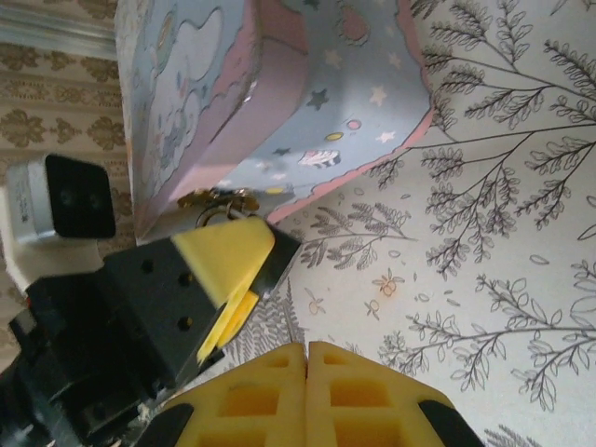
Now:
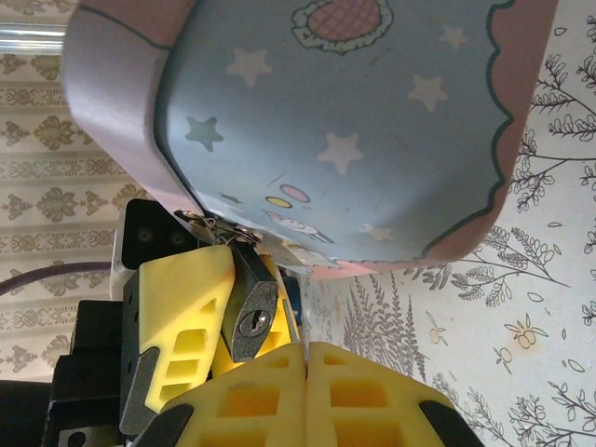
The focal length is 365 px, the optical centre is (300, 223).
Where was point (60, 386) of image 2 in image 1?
moved
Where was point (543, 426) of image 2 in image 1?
[403, 352]
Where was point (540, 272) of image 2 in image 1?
[397, 233]
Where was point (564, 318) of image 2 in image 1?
[415, 264]
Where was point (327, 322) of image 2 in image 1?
hidden
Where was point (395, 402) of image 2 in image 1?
on the gripper
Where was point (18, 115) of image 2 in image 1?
out of view
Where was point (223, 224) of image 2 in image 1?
moved
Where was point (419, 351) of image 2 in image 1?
[299, 326]
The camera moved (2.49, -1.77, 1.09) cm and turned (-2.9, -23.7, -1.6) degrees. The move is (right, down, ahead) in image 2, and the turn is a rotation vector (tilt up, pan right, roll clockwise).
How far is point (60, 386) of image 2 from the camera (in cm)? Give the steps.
Match in image 1: it moved, so can't triangulate
Depth ≈ 14.4 cm
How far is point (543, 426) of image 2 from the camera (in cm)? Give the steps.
Match in image 1: (403, 352)
Lens distortion: small
Without the rotation = (403, 352) rotated by (2.9, 23.7, 1.6) degrees = (591, 365)
Shift in y = 365 - 426 = -61 px
Pixels from centre = 365 - 223 = 142 px
Depth = (focal length * move down - pixels from centre * move ahead) / shift = (365 * (-1.77) - 142 * 1.09) / (-61) = (-646.05 - 154.78) / (-61) = -800.83 / (-61) = 13.1 cm
